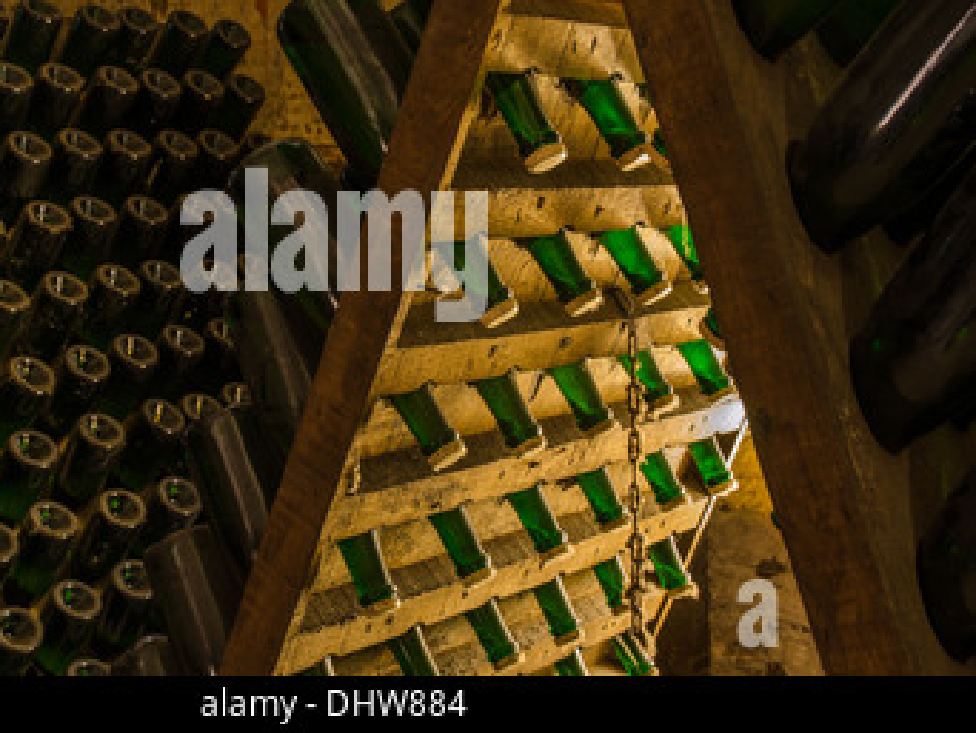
### Is it the dark glass bottle at pixel x=349, y=67 or the metal chain at pixel x=634, y=480 that's farther from the camera? Tell me briefly.
It would be the metal chain.

### What distance is point x=666, y=24 from the camera at? Tell me briefly.
That's 1.31 m.

### I'd like to know the distance between the metal chain at pixel x=634, y=480 and the dark glass bottle at pixel x=349, y=67. Tell me briefly.
0.52 m or so.

